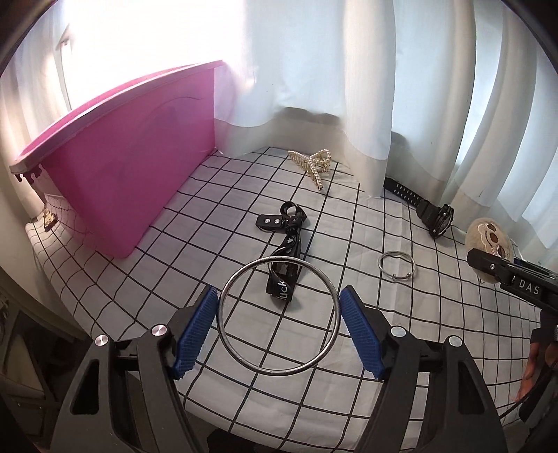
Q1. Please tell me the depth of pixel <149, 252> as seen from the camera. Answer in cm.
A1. 24.1 cm

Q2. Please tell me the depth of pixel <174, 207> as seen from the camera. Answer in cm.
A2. 29.6 cm

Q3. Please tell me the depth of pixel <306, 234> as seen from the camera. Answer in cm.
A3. 27.0 cm

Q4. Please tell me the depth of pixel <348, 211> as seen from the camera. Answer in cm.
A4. 30.2 cm

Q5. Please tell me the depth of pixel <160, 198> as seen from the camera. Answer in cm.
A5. 27.7 cm

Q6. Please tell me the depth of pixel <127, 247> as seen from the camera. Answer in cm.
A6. 22.6 cm

